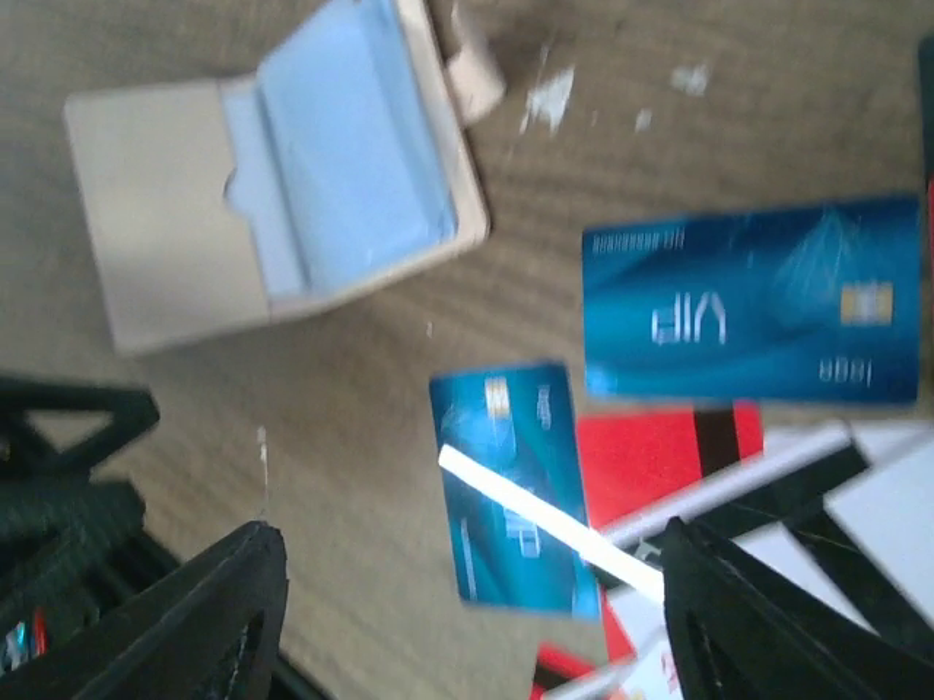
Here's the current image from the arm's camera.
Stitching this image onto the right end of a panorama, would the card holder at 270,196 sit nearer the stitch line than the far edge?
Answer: Yes.
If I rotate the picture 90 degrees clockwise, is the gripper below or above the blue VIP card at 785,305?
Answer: Above.
